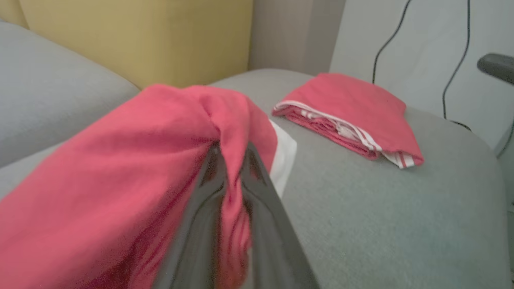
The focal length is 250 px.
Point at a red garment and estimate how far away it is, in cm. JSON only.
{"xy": [339, 105], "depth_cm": 37.0}
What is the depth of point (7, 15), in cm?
128.6
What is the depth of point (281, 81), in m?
0.542
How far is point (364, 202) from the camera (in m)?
0.254
